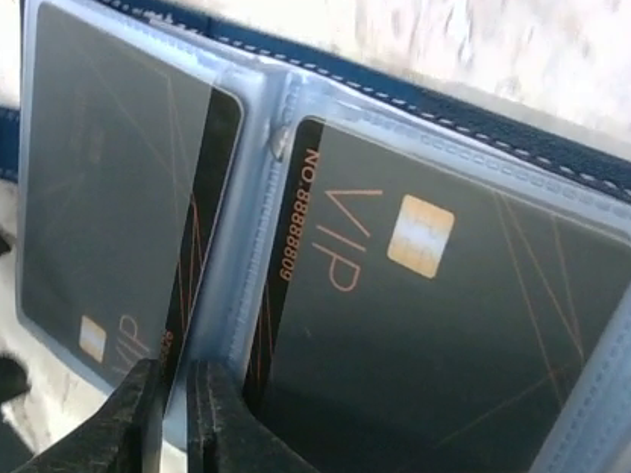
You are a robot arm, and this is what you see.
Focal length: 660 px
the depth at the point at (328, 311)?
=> Depth: 113mm.
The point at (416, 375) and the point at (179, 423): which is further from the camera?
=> I'd go with the point at (179, 423).
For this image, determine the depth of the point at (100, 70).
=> 130mm, roughly.
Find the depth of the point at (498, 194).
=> The camera is 95mm from the point at (498, 194).
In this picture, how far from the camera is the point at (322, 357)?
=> The point at (322, 357) sits about 116mm away.
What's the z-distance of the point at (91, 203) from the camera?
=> Close to 141mm.
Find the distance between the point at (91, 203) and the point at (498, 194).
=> Best guess: 87mm.
